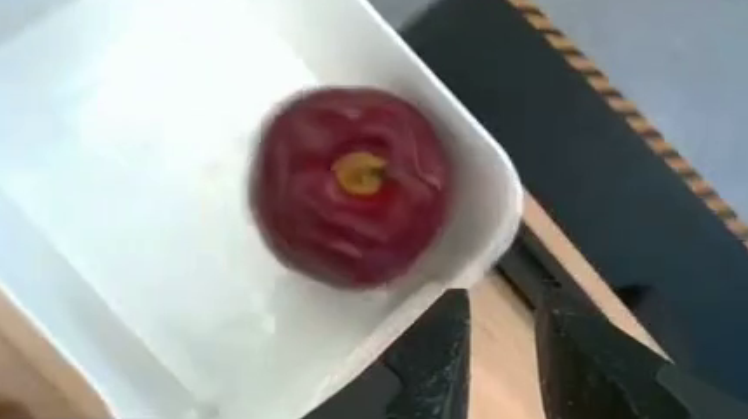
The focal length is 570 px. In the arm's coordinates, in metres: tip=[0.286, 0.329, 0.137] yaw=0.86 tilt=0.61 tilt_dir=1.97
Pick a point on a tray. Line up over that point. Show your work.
Tray: at (93, 119)
Going straight down, the gripper lands at: (373, 317)
Gap right in the image: about -0.117 m
Gap up in the image: about 0.080 m
Image right, in the arm's axes = (cos(yaw), sin(yaw)) = (cos(0.86), sin(0.86)) = (0.652, 0.758)
Image up, in the arm's axes = (-sin(yaw), cos(yaw)) = (-0.758, 0.652)
Move = gap right * image right + gap up * image up = -0.117 * (0.652, 0.758) + 0.080 * (-0.758, 0.652) = (-0.137, -0.037) m
Target = tip + move = (0.286, 0.329) + (-0.137, -0.037) = (0.149, 0.292) m
Distance to move = sqrt((-0.137)^2 + (-0.037)^2) = 0.142 m
Already lined up (within 0.02 m)? 0.142 >= 0.02, so no
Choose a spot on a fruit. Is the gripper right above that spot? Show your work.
Fruit: at (350, 186)
Going straight down, the gripper lands at: (373, 317)
Gap right in the image: about -0.021 m
Gap up in the image: about 0.038 m
Image right, in the arm's axes = (cos(yaw), sin(yaw)) = (cos(0.86), sin(0.86)) = (0.652, 0.758)
Image up, in the arm's axes = (-sin(yaw), cos(yaw)) = (-0.758, 0.652)
Move = gap right * image right + gap up * image up = -0.021 * (0.652, 0.758) + 0.038 * (-0.758, 0.652) = (-0.042, 0.009) m
Target = tip + move = (0.286, 0.329) + (-0.042, 0.009) = (0.244, 0.338) m
Distance to move = sqrt((-0.042)^2 + 0.009^2) = 0.043 m
Lined up (within 0.02 m)? 0.043 >= 0.02, so no
